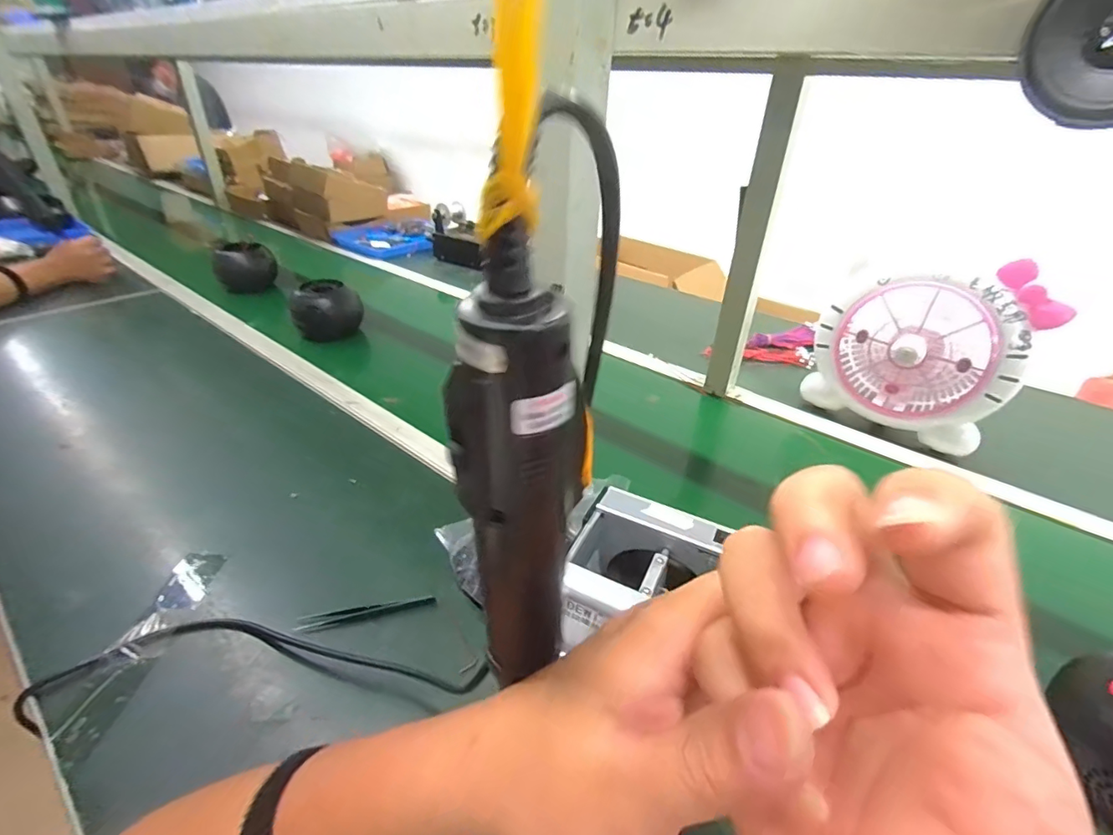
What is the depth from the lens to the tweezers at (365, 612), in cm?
48.5
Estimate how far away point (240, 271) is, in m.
1.22
